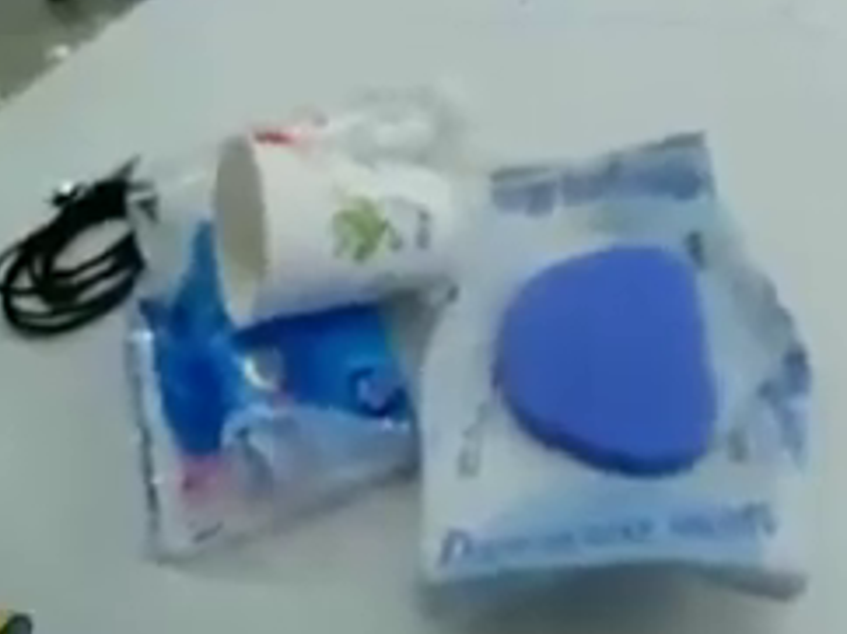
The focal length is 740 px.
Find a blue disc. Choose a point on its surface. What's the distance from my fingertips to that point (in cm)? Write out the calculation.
Where the fingertips would meet: pixel (516, 605), depth ≈ 12.8 cm
Blue disc: pixel (617, 369), depth ≈ 24.1 cm
Ahead = object depth - fingertip depth = 24.1 - 12.8 = 11.3 cm
Right of the fingertips ≈ 4.2 cm
Down from the fingertips ≈ -3.3 cm
Straight-line distance = √(ahead² + right² + down²) = √(11.3² + 4.2² + (-3.3)²) = 12.5 cm
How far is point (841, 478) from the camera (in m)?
0.21
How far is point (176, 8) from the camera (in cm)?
73.2
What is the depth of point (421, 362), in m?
0.28
